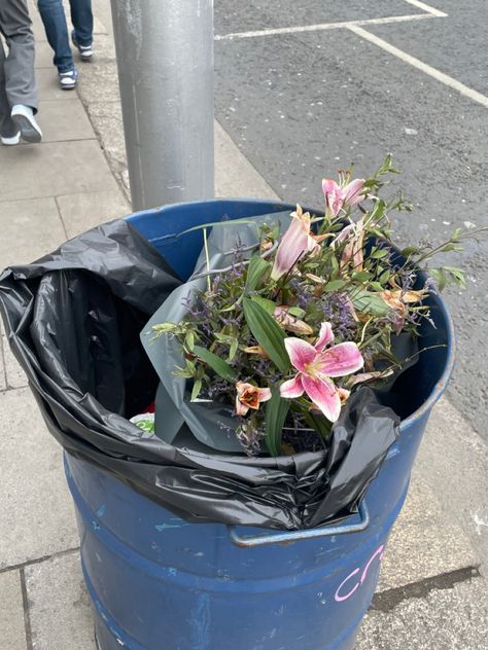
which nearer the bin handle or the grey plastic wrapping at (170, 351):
The bin handle.
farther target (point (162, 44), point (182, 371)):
Point (162, 44).
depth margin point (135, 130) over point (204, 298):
0.55 m.
